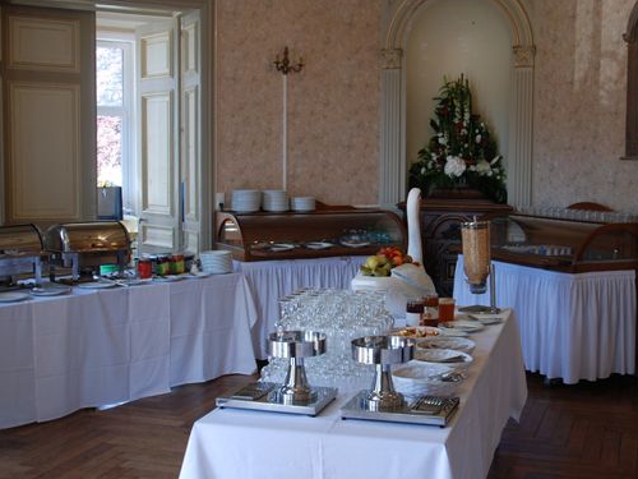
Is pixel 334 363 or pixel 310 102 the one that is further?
pixel 310 102

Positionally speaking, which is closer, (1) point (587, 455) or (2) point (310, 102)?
(1) point (587, 455)

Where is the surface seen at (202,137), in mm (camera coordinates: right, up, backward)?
(-982, 860, -6696)

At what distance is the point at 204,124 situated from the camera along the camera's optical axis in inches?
263

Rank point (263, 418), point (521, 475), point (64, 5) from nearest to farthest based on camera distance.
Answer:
point (263, 418) < point (521, 475) < point (64, 5)

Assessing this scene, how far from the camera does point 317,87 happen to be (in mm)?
7092

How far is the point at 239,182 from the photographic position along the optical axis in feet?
22.7

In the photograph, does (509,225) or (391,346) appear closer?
(391,346)

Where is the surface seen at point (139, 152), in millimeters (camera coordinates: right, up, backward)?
(-1730, 839, -7707)

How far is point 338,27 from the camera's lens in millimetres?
7103

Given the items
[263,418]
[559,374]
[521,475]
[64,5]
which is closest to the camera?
[263,418]

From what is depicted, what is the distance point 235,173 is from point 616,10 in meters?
3.35

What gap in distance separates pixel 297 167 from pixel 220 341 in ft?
6.93

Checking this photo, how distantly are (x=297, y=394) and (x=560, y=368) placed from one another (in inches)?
134

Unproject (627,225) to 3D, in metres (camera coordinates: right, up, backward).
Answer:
(2.14, 0.10, -5.43)

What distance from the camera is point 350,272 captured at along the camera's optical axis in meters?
6.38

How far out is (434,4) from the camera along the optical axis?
7360 mm

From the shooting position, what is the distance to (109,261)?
5122 mm

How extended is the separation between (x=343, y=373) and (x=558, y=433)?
224 cm

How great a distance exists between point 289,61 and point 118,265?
2650 millimetres

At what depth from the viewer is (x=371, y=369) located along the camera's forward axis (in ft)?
9.06

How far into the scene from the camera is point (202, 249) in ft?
22.2

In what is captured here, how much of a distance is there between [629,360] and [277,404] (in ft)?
12.6
